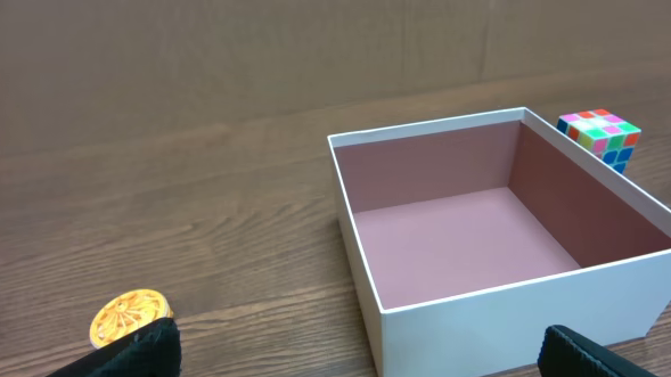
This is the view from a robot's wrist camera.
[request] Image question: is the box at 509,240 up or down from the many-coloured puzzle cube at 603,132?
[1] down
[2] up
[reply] 1
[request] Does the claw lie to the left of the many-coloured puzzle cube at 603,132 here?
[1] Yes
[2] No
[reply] 1
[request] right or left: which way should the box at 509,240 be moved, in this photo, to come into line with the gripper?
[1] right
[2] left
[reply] 2
